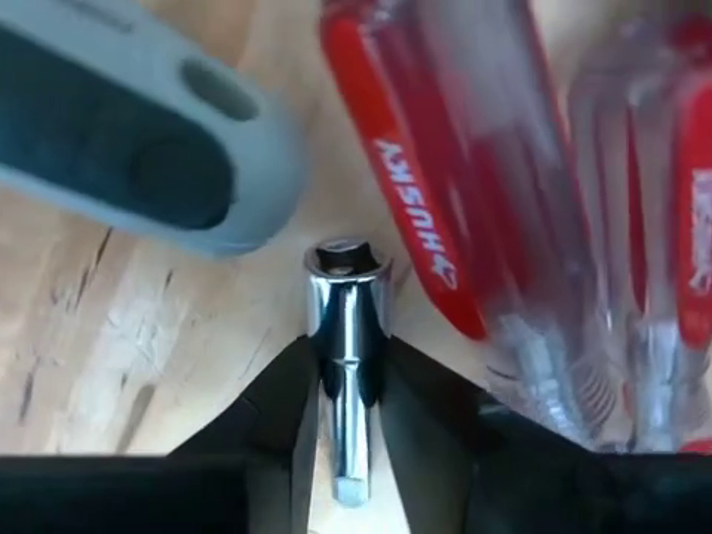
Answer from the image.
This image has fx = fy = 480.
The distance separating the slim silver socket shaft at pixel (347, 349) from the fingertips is 0.016 m.
